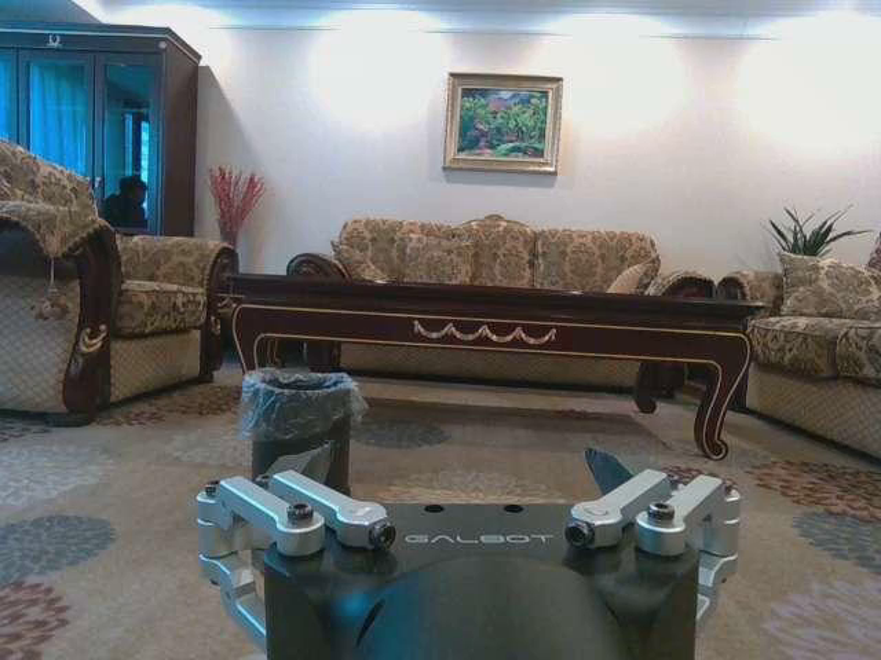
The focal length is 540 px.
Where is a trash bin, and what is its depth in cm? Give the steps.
Pixel: (298, 413)
Endpoints: (240, 416), (349, 434)
Span in the image = sqrt((349 - 240)^2 + (434 - 416)^2) = 110 px
Real span ≈ 23.4 cm
Depth = focal length * real span / span in the image = 540 * 23.4 / 110 = 114.9 cm
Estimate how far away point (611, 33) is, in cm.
365.1
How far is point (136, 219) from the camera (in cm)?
362.4
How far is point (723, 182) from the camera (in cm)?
365.0
